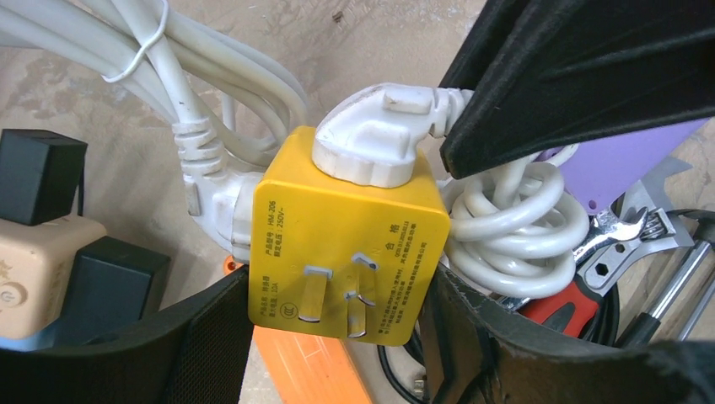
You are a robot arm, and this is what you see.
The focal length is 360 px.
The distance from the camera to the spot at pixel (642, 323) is 24.6 cm.
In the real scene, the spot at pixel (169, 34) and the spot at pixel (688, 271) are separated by 33.1 cm, point to point.
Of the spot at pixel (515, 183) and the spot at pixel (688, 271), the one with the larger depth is the spot at pixel (688, 271).
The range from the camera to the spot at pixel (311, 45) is 28.4 cm.
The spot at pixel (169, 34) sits 10.5 cm from the camera.
